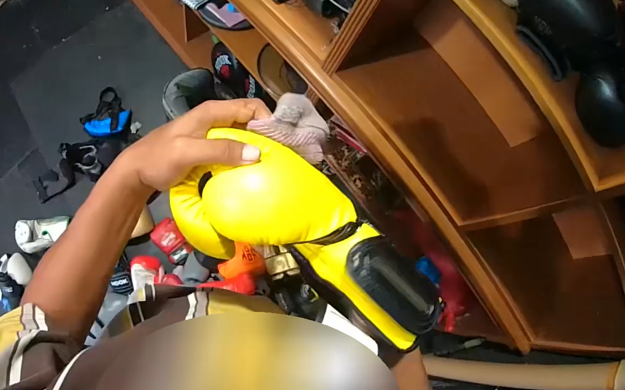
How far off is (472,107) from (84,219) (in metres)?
0.926

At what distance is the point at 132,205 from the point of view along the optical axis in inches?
11.02

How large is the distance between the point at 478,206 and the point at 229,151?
2.414ft

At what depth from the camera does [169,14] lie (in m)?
1.408

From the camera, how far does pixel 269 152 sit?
28.7 centimetres

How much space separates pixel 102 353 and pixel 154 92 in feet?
4.876

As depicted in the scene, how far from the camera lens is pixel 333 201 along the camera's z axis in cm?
29.0

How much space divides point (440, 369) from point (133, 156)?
3.770ft

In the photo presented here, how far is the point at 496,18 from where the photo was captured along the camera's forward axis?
1.345 feet

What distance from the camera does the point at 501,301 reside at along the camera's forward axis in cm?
80.2

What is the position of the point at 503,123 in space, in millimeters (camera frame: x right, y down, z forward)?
(566, -196, 870)

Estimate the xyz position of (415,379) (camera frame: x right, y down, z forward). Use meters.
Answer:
(0.122, 0.212, 0.336)

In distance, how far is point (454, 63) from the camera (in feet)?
2.894

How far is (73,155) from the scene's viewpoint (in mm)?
1224

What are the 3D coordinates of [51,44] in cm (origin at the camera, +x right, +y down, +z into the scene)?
(-144.4, -82.9, 134.7)

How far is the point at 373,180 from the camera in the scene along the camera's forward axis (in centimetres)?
110.7
